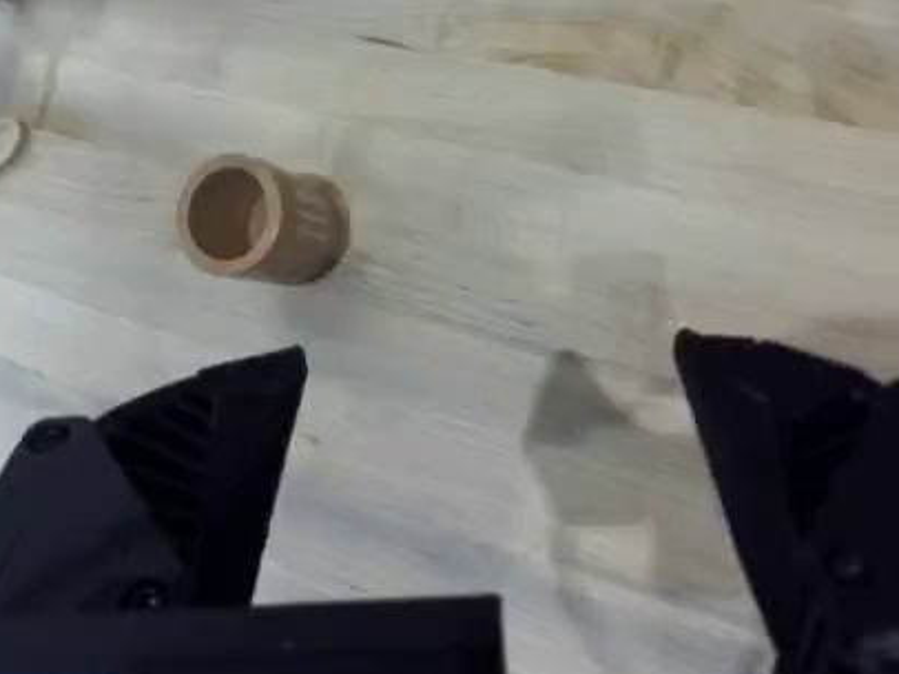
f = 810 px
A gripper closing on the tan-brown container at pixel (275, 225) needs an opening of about 0.053 meters.
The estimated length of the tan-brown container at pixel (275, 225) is 0.083 meters.
